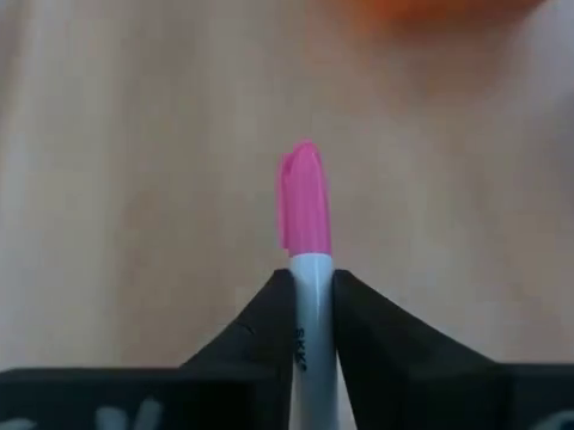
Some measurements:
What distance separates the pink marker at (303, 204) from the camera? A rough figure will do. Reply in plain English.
11 cm, roughly.

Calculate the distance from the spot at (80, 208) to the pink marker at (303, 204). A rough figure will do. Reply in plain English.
About 8 cm.

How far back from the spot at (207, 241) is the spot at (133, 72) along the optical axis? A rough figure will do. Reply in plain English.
Depth difference is 3 cm.

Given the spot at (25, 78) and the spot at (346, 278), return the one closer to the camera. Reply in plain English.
The spot at (346, 278) is in front.

